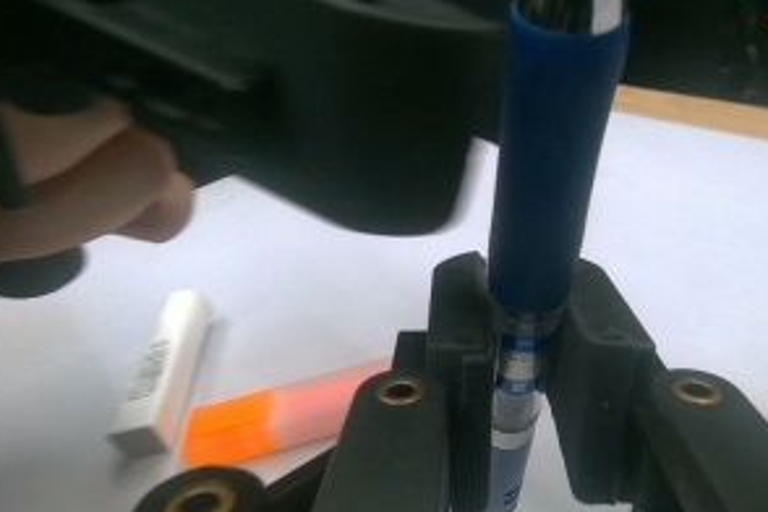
If air were blown at the white eraser at x=160, y=369 from the photo's middle outward, which way would the white eraser at x=160, y=369 be pushed, left or right? left
Does the orange highlighter at x=278, y=421 sit sideways between the white eraser at x=160, y=369 and the image's right edge? yes
